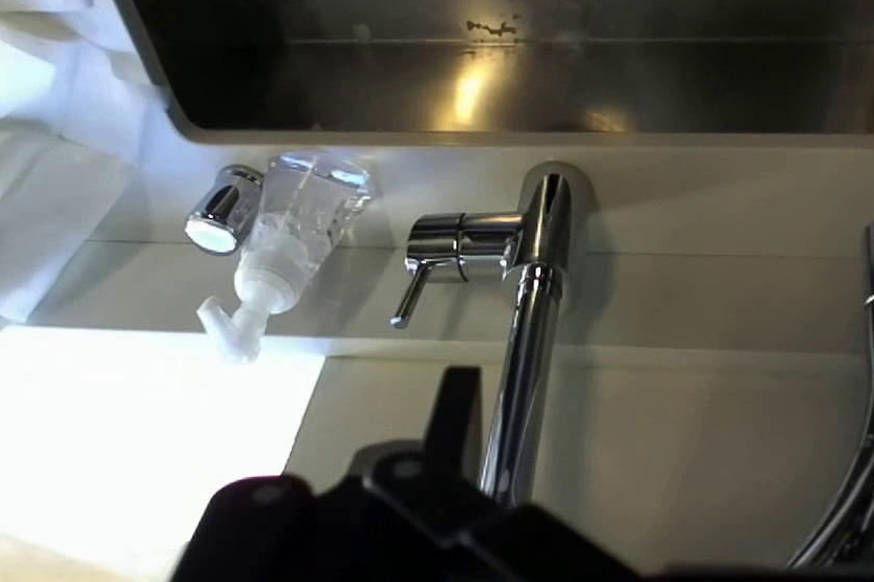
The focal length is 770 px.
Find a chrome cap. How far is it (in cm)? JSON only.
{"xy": [222, 211], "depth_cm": 56.7}
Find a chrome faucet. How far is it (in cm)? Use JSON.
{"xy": [551, 214], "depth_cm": 52.5}
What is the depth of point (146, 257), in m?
0.642
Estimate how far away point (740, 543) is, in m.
0.471
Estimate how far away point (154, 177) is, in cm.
60.5
